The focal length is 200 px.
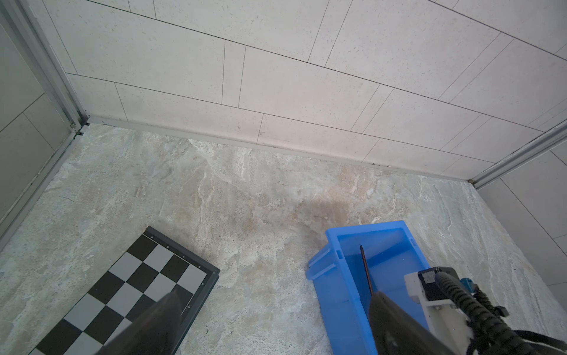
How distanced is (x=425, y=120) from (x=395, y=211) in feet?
0.726

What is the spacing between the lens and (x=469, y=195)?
597 mm

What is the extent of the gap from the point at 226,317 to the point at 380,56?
1.596 ft

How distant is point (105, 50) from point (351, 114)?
49.3cm

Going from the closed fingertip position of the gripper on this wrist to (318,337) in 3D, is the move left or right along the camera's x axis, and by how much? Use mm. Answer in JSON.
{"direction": "right", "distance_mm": 61}

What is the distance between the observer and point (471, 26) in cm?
34.0

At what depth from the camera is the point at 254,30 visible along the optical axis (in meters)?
0.331

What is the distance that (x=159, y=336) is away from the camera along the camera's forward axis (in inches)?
3.00

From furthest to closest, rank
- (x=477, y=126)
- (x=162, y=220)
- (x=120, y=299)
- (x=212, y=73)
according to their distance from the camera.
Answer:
1. (x=477, y=126)
2. (x=212, y=73)
3. (x=162, y=220)
4. (x=120, y=299)

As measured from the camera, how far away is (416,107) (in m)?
0.456

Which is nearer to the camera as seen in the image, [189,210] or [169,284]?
[169,284]

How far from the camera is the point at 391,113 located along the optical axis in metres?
0.465

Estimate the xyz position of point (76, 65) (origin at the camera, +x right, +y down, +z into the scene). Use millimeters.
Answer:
(-367, -201, 363)

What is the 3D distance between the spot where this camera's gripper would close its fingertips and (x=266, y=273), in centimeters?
25.0

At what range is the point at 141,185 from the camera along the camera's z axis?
0.359 meters

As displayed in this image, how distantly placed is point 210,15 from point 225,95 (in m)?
0.126

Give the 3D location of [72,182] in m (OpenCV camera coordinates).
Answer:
(-0.345, -0.002, 0.333)

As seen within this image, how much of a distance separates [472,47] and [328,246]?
434 mm

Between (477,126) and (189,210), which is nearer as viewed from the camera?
(189,210)

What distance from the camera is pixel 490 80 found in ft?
1.362

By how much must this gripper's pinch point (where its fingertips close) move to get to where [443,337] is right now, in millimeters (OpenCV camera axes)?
(170, 97, 107)

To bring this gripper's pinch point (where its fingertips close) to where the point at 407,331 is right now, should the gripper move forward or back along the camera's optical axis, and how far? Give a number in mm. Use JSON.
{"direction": "back", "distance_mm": 25}

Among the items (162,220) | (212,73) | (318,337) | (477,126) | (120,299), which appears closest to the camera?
(120,299)

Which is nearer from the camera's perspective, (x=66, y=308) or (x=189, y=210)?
(x=66, y=308)

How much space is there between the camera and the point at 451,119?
0.487m

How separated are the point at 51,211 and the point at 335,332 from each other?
0.455 m

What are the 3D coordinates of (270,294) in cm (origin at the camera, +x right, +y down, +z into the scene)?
(-1.2, 16.4, 31.2)
